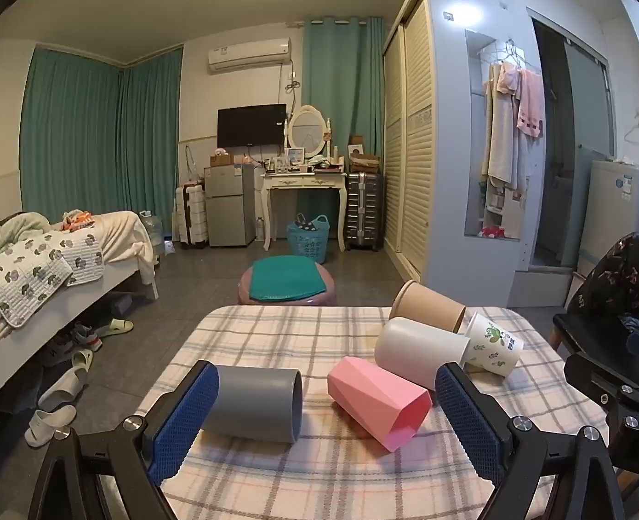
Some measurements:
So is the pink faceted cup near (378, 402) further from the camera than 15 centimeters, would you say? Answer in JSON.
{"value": true}
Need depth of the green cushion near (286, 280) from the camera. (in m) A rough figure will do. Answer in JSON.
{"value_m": 0.72}
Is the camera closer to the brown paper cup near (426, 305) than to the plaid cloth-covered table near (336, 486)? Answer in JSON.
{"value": false}
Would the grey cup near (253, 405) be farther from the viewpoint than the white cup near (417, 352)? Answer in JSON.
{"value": false}
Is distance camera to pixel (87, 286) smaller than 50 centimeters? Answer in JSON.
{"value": false}
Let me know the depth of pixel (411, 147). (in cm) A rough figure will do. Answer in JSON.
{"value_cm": 177}
